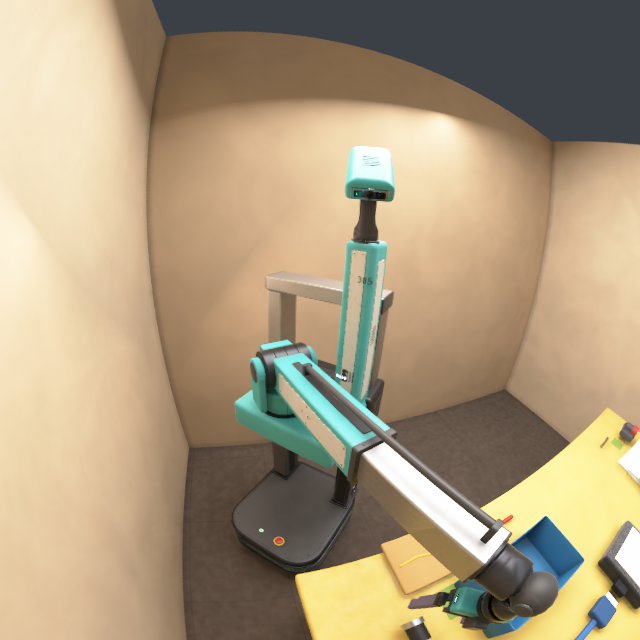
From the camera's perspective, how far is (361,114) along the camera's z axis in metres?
1.210

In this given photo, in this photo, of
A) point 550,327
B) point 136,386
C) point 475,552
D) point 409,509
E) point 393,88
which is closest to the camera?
point 475,552

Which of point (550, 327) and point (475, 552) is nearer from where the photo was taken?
point (475, 552)

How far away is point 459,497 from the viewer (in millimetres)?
292

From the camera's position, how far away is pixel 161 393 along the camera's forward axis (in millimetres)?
1310

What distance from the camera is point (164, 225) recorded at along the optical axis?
118.1 centimetres

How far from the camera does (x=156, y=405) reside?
47.26 inches

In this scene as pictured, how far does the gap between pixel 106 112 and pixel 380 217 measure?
140.3 centimetres

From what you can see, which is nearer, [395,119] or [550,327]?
[395,119]

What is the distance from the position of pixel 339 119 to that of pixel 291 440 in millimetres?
1478

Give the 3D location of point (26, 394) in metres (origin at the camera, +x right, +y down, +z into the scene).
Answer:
(-0.605, 0.154, 0.328)

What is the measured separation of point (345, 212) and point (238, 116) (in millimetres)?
761

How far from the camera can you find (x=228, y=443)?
69.97 inches

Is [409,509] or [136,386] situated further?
[136,386]

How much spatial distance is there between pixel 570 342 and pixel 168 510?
313.5 centimetres

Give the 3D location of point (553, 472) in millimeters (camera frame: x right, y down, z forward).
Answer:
(969, 633, 741)

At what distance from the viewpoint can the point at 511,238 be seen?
178.9 cm

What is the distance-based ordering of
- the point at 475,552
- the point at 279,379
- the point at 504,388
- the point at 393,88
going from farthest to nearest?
the point at 504,388 > the point at 393,88 > the point at 279,379 > the point at 475,552

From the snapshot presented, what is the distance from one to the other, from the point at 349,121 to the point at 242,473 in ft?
7.163

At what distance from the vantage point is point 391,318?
5.699ft

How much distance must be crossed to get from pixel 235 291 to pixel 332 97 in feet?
3.848

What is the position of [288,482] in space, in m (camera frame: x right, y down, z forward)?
(-0.163, 0.843, 1.272)

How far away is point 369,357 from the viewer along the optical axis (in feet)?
2.499
